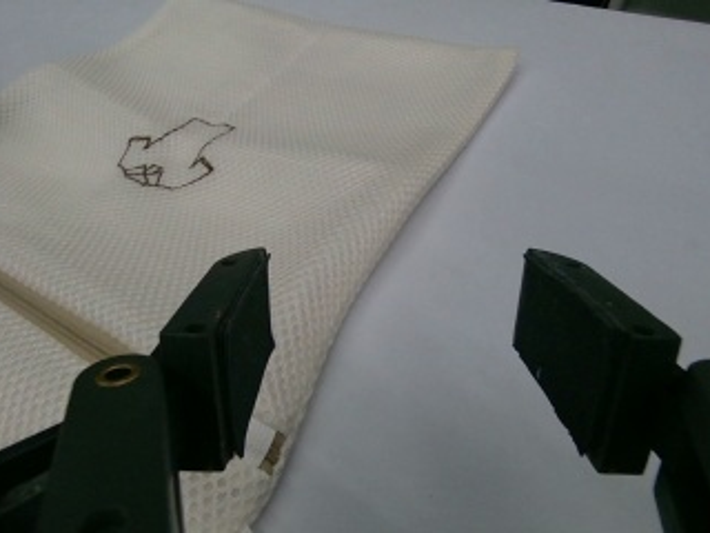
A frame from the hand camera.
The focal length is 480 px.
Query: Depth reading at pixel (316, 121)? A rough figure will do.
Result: 29 cm
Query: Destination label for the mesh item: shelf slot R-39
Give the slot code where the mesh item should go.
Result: The mesh item should go in slot R-39.
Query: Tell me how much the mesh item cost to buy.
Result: Can't tell from the photo.
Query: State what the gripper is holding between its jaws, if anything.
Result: Nothing; the jaws are open.
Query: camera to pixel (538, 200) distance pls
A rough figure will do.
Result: 24 cm
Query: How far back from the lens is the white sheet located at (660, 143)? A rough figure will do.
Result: 27 cm
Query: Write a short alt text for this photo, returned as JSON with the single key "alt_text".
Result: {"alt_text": "Open dark gripper jaws above a pale surface with a white mesh fabric item bearing a brown outline design"}
